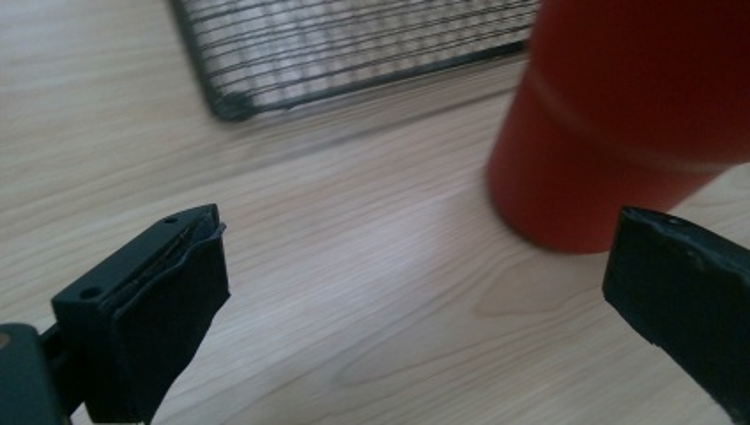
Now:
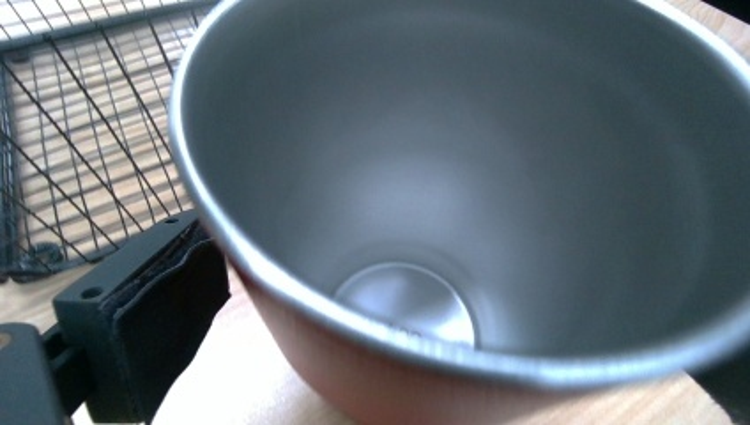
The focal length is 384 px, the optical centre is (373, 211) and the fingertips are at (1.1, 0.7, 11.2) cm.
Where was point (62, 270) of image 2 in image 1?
[253, 114]
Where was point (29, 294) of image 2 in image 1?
[228, 131]
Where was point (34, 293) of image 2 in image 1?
[232, 131]
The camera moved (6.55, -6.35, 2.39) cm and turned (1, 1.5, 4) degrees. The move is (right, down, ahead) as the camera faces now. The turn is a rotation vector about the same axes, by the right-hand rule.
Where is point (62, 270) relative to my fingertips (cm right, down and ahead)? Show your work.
Same point in image 1: (253, 114)
Lens distortion: small
With the camera's turn undone = (253, 114) rotated by (-1, -1.5, -4) degrees = (236, 129)
Disparity in x = 236 - 62 = 174 px
Pixels from centre = 236 - 373 = -137 px
Depth = (focal length * move right - pixels from centre * move ahead) / disparity = (384 * 6.55 - (-137) * 2.39) / 174 = (2515.2 - (-327.43)) / 174 = 2842.63 / 174 = 16.3 cm
Right of the camera = (x - centre x) * depth / focal length = (62 - 373) * 16.3 / 384 = -13.2 cm
Down from the camera = (y - centre y) * depth / focal length = (270 - 211) * 16.3 / 384 = 2.5 cm
From the fingertips = (right, down, depth) - fingertips = (-13.2, 2.5, 16.3) - (1.1, 0.7, 11.2) = (-14.3, 1.8, 5.1) cm
Is that point where the fingertips would close? no
